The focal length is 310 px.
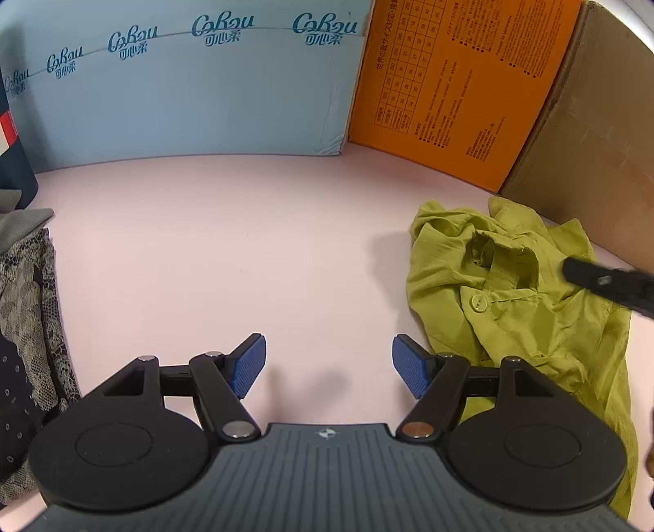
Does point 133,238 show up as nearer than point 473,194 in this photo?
Yes

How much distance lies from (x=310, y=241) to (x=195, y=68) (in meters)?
0.180

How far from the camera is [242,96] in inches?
9.09

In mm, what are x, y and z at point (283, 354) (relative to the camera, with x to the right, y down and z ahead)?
(-28, 49, 180)

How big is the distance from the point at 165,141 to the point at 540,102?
0.379 m

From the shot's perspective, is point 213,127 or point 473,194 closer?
point 213,127

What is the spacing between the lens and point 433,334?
0.628ft

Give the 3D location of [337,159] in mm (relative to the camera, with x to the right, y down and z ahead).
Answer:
(8, -119, 307)

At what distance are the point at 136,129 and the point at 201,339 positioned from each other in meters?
0.204

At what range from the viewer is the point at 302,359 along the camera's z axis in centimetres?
18.0

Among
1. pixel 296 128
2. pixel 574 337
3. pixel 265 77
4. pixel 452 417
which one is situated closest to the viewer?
pixel 452 417

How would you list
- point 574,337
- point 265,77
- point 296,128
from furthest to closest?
point 296,128 > point 265,77 > point 574,337

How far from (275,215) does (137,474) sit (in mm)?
224

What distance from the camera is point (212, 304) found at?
0.191 meters

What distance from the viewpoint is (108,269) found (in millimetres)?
191

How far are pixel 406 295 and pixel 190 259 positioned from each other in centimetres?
16.1

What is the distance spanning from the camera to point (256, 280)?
207 millimetres

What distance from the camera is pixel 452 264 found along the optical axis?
0.193 m

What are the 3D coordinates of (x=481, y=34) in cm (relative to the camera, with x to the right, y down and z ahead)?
(14.2, -22.3, 19.4)

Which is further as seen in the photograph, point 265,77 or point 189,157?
point 189,157

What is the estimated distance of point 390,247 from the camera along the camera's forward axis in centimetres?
24.5

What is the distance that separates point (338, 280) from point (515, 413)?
166 mm

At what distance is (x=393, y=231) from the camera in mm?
257
